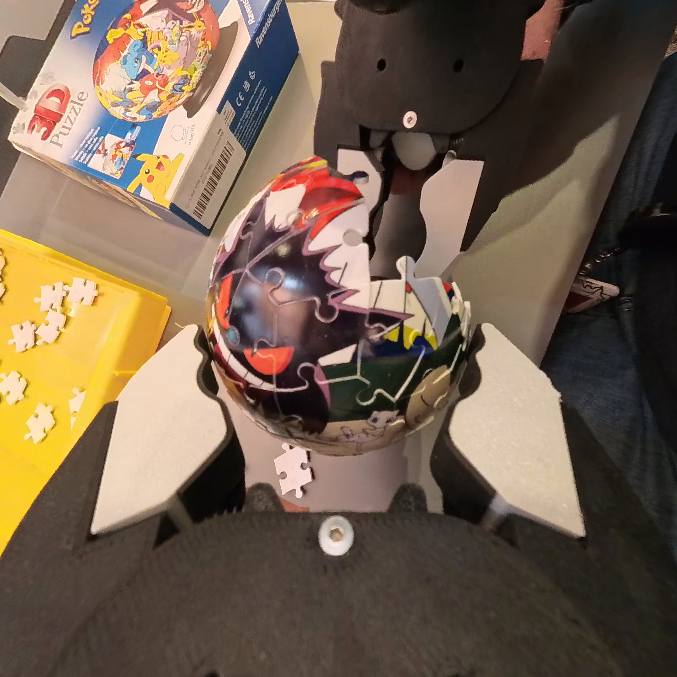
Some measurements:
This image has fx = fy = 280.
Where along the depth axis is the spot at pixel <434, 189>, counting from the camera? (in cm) Approximately 14 centimetres.
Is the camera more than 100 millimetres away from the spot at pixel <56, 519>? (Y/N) N.
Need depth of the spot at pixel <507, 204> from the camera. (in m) Approximately 0.21 metres.
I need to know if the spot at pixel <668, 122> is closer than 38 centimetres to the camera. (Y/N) Y.
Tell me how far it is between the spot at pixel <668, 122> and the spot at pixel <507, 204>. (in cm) Approximately 14 centimetres.
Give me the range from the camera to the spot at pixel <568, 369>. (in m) Approximately 0.22 metres.
